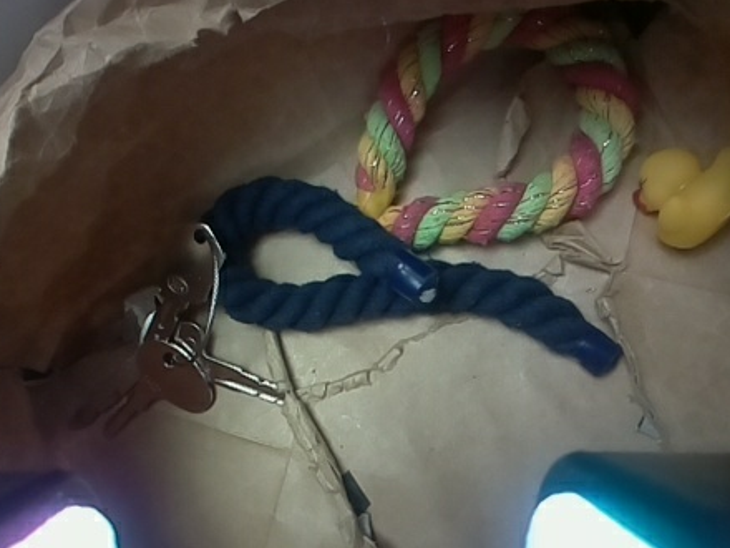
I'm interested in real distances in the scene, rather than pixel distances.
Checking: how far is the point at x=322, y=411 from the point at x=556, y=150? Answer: It's about 11.9 cm.
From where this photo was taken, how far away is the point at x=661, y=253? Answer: Around 18.6 cm.
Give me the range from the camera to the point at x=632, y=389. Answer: Maybe 18.0 cm.
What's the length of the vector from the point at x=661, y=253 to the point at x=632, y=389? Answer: About 4.5 cm apart.
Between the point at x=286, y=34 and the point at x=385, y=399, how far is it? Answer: It's about 12.4 cm.
